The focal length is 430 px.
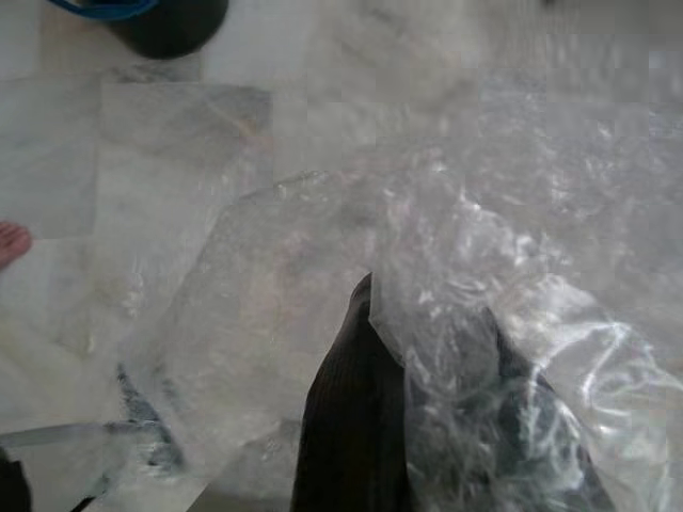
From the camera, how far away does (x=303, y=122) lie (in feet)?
2.392

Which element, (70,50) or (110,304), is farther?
(70,50)

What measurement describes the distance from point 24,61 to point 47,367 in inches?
23.29

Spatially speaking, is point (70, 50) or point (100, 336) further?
point (70, 50)

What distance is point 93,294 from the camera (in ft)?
2.401

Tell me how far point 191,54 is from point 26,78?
33.5cm

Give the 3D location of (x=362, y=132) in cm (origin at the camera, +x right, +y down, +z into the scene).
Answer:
(3.1, -20.1, 71.2)

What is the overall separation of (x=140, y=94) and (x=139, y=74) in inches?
1.66

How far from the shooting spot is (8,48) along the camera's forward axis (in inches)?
33.42

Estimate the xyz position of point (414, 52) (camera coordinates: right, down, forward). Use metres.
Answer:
(0.120, -0.343, 0.731)

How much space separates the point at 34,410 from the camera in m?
0.722

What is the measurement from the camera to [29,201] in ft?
2.604

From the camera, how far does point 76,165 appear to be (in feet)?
2.607

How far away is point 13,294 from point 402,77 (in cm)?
77.5

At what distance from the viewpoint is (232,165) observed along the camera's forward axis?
734 millimetres

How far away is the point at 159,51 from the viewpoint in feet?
2.564

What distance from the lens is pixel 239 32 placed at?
789 mm

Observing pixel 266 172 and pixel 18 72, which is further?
pixel 18 72

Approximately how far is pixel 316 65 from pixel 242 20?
0.586ft

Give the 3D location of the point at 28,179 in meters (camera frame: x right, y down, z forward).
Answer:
(-0.586, -0.141, 0.802)

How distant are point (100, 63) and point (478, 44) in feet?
2.290
